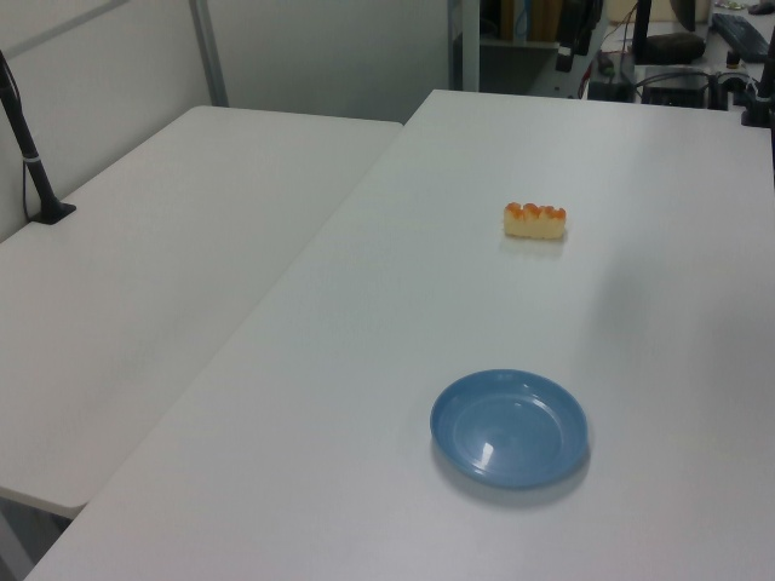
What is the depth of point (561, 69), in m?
1.061
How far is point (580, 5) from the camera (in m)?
0.987
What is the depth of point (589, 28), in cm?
110.5
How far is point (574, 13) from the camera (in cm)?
99.4
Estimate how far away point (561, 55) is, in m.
1.043
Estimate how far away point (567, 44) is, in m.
1.017
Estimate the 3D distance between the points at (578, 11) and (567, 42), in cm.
4.2
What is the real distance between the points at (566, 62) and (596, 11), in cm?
9.3
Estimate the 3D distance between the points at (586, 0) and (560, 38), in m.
0.061
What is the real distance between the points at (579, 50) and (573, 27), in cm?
13.2
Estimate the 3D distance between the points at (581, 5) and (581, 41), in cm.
13.4
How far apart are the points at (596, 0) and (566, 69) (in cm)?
10.5
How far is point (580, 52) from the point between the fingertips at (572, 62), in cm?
4.3
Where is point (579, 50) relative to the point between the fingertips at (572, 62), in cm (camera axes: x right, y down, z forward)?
1.8, -2.7, 2.9
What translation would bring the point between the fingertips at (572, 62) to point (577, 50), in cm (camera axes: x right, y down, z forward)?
1.5, -2.8, 3.0
